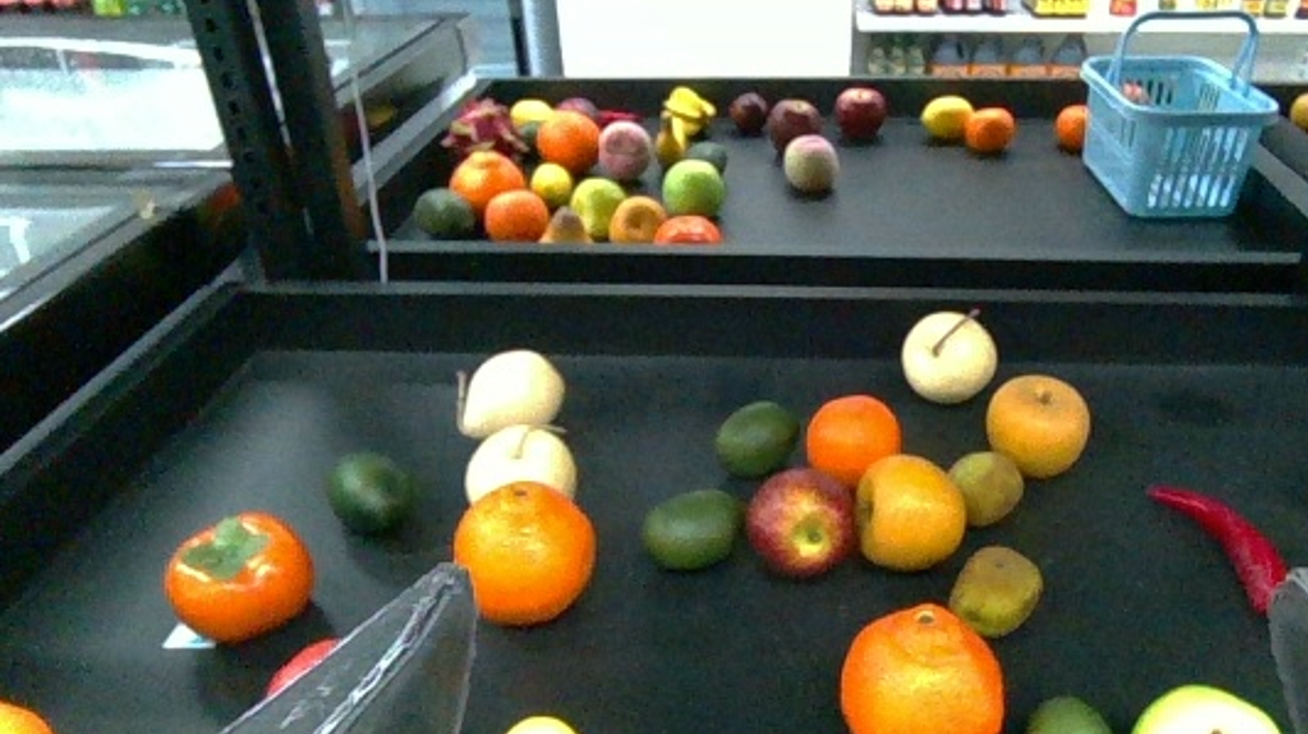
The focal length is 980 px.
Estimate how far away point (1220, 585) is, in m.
0.705
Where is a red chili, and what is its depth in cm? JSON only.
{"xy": [1262, 570], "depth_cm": 68.7}
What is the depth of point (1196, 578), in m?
0.713
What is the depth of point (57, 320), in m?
0.836
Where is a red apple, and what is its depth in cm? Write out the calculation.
Pixel: (803, 509)
Edge pixels: (801, 467), (801, 578)
Span in pixels = 578 - 467 = 111 px
True span ~ 8.0 cm
Distance = focal length * true span / span in pixels = 980 * 8.0 / 111 = 70.6 cm
